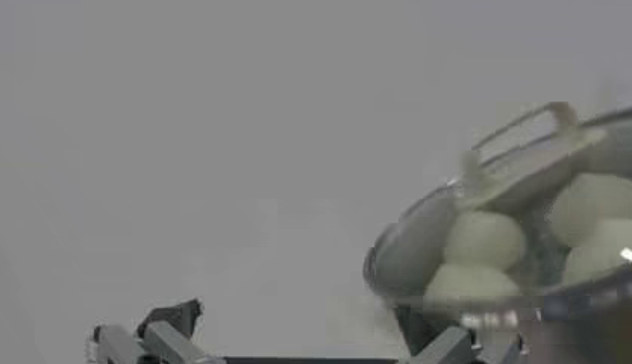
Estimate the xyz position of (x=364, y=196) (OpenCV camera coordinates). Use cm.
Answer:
(6.5, 2.0, 69.1)

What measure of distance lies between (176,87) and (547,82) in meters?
0.510

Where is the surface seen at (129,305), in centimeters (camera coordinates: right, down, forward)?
(-24.5, 16.2, 63.6)

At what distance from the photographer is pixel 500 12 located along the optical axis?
2.296 ft

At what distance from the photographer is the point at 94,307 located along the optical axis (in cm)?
62.8

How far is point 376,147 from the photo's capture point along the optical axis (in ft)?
2.269

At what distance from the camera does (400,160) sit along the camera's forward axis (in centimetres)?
69.9

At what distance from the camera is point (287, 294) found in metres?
0.676

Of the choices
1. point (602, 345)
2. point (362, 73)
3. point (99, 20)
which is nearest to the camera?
point (602, 345)

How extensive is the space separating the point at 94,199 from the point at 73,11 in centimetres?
23.7

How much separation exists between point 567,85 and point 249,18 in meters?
0.452

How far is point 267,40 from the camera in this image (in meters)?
0.657

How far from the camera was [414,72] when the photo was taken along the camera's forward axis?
2.283 feet

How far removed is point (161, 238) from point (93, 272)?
0.097 meters

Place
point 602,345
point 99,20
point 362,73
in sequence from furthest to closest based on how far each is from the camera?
point 362,73
point 99,20
point 602,345

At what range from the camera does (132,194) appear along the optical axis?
632 millimetres

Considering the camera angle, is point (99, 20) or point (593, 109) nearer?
point (99, 20)

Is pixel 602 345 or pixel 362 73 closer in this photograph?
pixel 602 345

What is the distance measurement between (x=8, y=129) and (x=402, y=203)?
525 millimetres

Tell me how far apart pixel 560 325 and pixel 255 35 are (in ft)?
1.689

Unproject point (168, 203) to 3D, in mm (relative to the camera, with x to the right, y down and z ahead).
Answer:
(-193, 29, 641)

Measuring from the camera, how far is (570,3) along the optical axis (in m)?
0.717

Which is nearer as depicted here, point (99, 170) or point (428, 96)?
point (99, 170)
